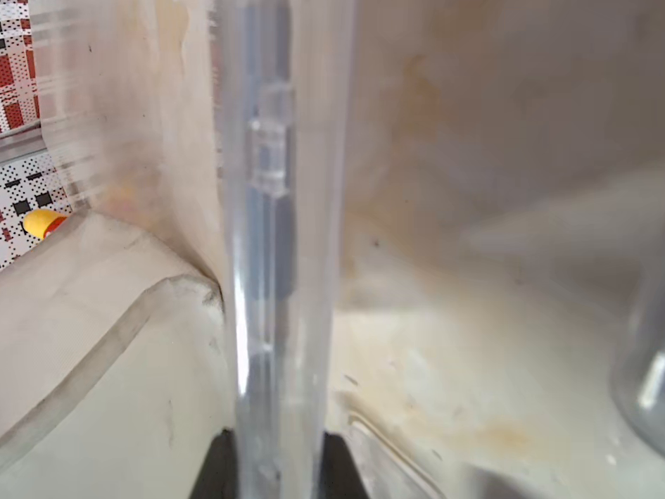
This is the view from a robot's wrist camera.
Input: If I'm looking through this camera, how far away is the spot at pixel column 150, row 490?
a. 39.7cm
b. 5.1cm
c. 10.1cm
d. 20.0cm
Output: d. 20.0cm
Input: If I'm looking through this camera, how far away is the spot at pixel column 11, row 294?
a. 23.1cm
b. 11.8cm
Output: a. 23.1cm
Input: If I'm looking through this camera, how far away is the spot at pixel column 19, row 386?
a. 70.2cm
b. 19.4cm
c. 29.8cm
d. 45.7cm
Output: b. 19.4cm
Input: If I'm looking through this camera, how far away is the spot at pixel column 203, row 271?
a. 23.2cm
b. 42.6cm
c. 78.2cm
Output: a. 23.2cm
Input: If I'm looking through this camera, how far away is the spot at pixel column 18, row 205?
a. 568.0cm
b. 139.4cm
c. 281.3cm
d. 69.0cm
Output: d. 69.0cm
